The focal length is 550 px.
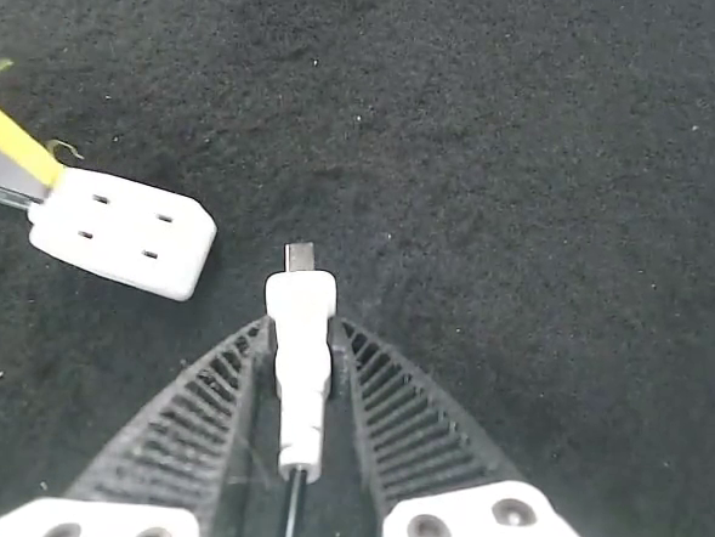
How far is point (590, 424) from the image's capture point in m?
0.17

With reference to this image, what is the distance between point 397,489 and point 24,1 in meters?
0.23

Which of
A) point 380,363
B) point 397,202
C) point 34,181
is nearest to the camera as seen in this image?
point 380,363

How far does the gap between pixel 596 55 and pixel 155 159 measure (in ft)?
0.55

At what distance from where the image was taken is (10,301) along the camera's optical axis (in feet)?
0.59

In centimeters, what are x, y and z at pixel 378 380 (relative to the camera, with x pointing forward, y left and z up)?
(10.8, -0.4, -2.2)

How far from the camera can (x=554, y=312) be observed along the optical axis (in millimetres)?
184

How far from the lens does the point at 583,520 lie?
16.8 centimetres

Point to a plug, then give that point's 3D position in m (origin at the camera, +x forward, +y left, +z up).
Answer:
[302,350], at (0.122, 0.012, -0.018)

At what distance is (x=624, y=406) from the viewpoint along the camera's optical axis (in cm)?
17.7

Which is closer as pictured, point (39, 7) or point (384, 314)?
point (384, 314)

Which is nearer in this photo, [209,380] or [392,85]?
[209,380]

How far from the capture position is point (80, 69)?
0.664ft

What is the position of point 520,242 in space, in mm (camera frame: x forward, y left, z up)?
(190, -56, 9)

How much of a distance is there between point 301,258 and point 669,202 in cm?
13.8

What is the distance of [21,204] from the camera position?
0.595 ft

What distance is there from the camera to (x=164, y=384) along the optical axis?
176mm

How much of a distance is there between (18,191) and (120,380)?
65 millimetres
